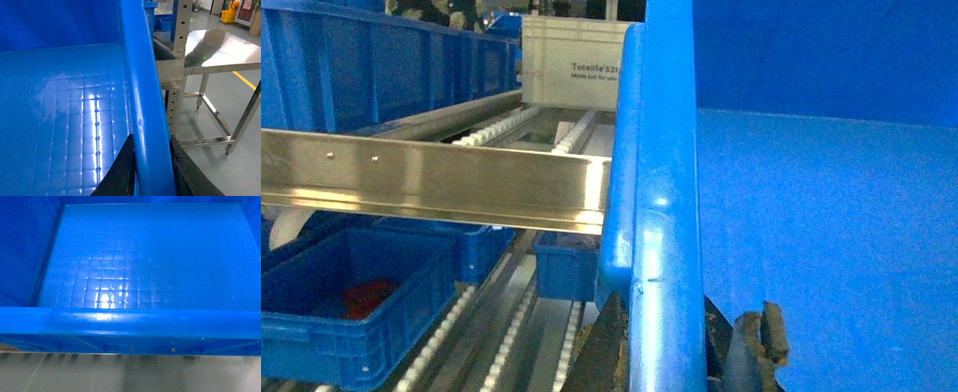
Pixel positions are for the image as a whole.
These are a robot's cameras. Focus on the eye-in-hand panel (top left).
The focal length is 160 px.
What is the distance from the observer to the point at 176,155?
0.078 metres

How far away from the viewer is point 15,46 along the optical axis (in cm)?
27.8

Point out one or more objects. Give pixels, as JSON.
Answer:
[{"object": "steel table", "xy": [220, 49]}]

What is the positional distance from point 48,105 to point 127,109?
12.1 centimetres

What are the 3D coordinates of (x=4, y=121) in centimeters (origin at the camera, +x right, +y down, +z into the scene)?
(-19.1, 3.1, 24.0)

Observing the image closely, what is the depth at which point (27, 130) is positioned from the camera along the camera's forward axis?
0.234m

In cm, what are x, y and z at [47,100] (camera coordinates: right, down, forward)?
(-13.3, -0.1, 25.3)

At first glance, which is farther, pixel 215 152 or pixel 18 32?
pixel 215 152

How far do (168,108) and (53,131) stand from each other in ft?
2.120

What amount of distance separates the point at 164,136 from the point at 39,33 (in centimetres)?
27.4

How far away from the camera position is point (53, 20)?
0.234 meters

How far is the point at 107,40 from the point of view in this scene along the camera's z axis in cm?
27.6

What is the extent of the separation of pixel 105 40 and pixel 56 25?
7.6cm

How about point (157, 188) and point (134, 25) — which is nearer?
point (157, 188)

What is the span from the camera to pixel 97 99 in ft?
0.837

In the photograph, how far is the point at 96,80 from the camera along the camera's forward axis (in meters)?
0.266

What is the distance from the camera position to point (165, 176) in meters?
0.070
